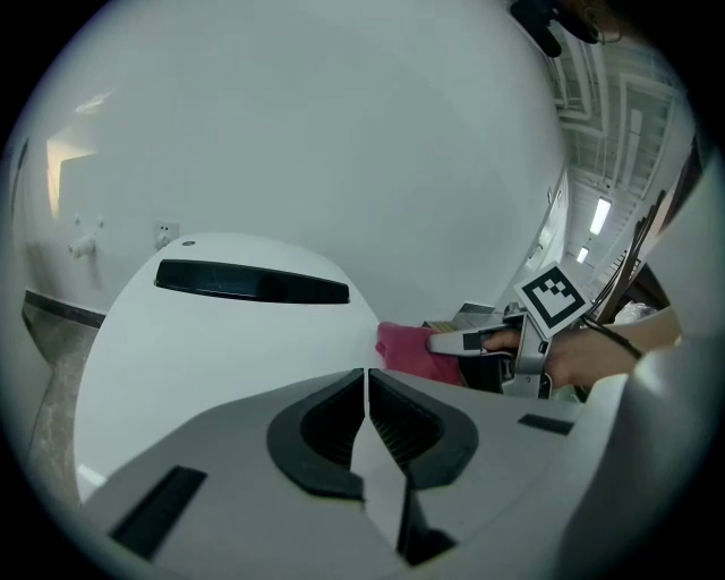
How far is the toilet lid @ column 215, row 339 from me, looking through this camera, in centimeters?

14.3 cm

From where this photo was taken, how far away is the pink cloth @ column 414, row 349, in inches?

8.9 in

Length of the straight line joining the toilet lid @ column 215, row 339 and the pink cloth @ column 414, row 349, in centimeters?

24.3 cm

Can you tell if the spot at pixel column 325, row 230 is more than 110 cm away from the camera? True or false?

false

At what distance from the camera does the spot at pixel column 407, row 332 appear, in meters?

0.239 m

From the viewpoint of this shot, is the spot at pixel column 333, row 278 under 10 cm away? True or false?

false

